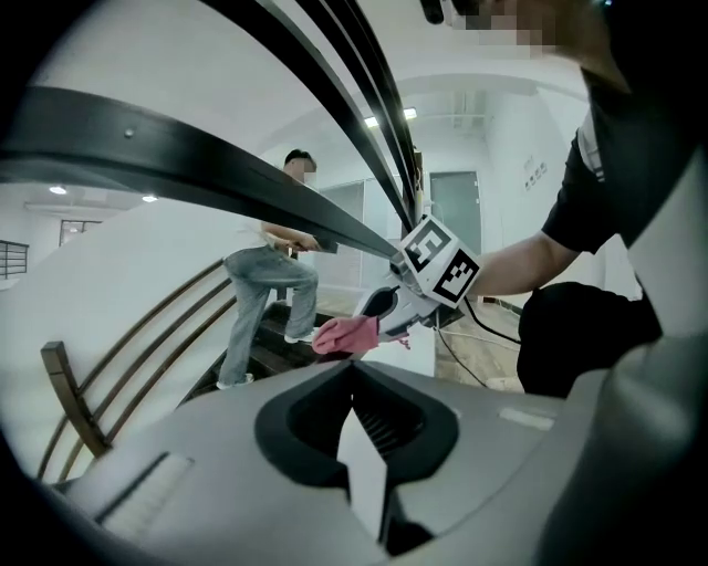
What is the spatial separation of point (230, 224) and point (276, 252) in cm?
70.5

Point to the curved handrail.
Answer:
(222,188)

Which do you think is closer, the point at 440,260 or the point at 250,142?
the point at 440,260

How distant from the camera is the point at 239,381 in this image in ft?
2.600

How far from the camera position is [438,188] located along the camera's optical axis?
2.405 m

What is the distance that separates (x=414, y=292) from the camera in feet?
0.652

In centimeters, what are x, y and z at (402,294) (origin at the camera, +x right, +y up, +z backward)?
(6.6, -1.7, -21.3)

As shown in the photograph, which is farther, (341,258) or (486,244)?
(341,258)

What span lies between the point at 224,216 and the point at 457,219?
117.90 inches

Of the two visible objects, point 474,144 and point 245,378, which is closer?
point 245,378

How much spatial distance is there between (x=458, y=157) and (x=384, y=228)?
1.832 metres

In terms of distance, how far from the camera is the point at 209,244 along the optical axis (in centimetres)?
97.8

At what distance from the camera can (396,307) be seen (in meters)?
0.209

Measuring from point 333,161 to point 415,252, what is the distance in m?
3.983

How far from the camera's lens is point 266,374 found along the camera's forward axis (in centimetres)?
94.4

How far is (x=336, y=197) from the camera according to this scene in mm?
3259

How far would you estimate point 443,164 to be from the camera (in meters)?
2.302

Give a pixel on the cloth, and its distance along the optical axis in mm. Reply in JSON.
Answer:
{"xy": [344, 334], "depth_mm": 207}

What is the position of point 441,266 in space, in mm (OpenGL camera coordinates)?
(87, 14, -149)
